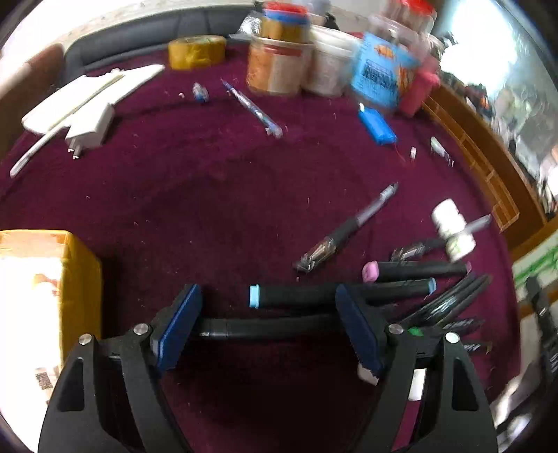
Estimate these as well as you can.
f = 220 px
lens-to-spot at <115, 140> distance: 17.1 centimetres
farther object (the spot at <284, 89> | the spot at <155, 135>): the spot at <284, 89>
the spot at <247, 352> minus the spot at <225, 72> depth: -16.7 centimetres
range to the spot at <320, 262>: 13.9 centimetres
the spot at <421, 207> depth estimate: 19.0 centimetres
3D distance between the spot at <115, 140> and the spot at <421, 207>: 33.6 centimetres
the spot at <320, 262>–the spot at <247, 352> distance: 7.4 centimetres
